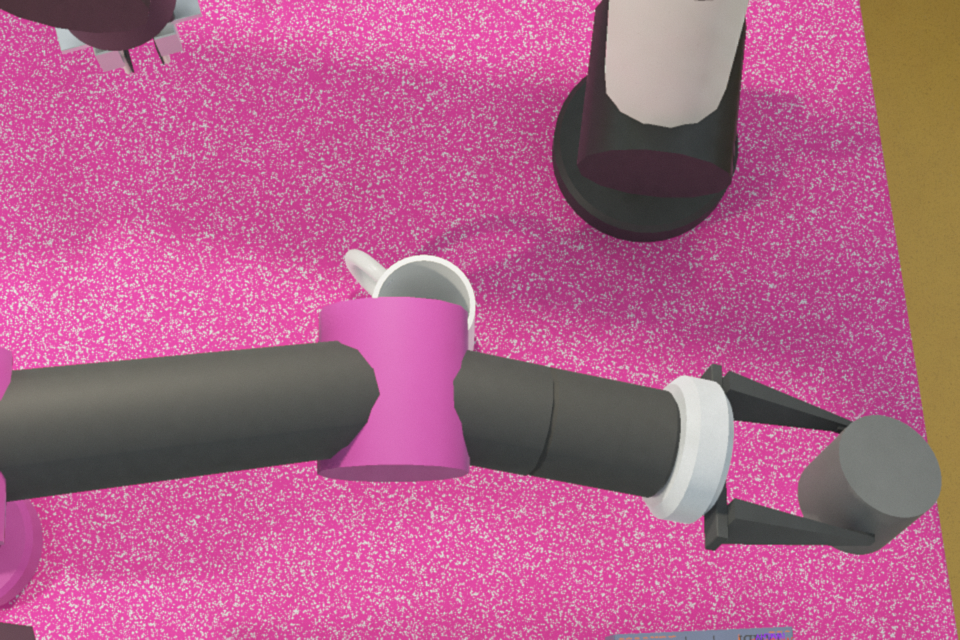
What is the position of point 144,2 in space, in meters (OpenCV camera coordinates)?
(-0.177, -0.167, 0.905)

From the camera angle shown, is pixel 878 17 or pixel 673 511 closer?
pixel 673 511

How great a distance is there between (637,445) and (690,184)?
327mm

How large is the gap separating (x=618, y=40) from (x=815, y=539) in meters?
0.300

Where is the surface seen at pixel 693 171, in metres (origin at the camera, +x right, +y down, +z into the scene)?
(0.132, -0.092, 1.065)

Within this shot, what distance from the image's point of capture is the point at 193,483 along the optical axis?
3.834 feet

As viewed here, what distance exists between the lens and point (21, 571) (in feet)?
3.686

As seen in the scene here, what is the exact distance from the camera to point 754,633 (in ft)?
3.549

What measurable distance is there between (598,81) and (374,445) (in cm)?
38.5

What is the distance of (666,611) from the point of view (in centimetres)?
115.4

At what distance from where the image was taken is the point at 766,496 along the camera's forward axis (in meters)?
1.171

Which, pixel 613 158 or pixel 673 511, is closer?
pixel 673 511

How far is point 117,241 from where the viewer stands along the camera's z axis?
120.3 cm

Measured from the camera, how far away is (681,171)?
1068mm

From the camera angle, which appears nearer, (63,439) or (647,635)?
(63,439)

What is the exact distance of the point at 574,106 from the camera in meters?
1.190

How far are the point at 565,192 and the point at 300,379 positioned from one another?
0.479m
